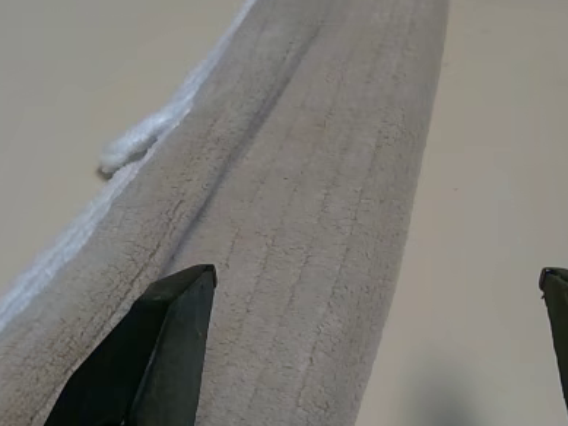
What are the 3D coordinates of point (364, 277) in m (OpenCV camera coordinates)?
(0.026, 0.021, 0.181)

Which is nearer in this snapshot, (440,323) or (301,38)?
(440,323)

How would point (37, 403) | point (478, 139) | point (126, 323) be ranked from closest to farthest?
point (126, 323) → point (37, 403) → point (478, 139)

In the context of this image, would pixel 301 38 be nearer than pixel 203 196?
No

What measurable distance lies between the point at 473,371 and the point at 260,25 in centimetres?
19.8

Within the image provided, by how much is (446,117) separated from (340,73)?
0.051m

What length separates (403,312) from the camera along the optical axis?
172 millimetres

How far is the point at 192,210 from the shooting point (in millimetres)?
196

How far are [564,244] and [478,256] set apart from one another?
0.104ft

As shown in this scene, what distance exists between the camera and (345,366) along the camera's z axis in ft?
0.525

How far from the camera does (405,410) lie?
151mm

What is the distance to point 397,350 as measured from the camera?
0.536ft

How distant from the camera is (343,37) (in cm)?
27.9

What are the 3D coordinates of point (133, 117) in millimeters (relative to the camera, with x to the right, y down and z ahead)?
(-61, -39, 240)

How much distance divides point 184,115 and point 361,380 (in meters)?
0.128

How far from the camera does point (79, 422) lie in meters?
0.074

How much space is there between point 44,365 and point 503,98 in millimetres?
207

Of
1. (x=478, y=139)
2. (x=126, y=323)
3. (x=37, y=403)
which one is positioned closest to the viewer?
(x=126, y=323)

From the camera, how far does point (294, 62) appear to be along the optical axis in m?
0.261

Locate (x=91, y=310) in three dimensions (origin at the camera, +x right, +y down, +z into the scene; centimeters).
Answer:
(-5.7, 2.9, 17.2)

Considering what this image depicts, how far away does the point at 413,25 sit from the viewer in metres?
0.290

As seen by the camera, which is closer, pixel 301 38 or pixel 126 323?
pixel 126 323
